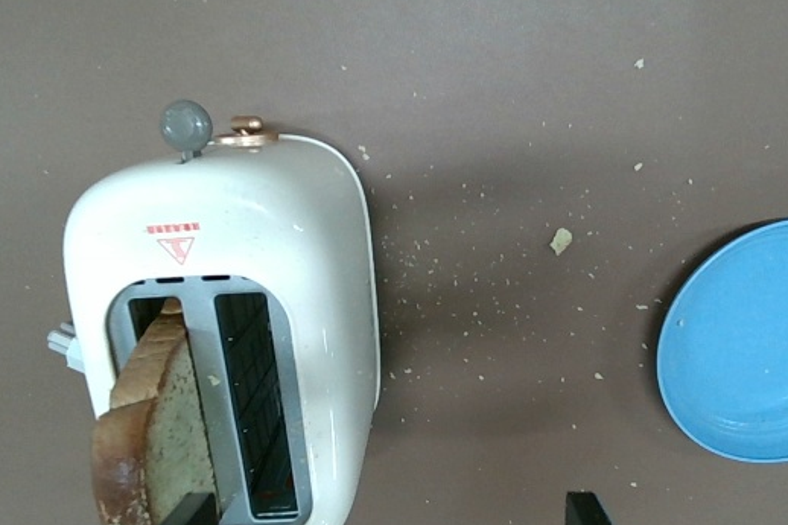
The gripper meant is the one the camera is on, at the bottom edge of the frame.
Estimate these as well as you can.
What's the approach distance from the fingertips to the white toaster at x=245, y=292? 146mm
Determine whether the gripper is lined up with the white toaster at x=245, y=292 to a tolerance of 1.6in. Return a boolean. False
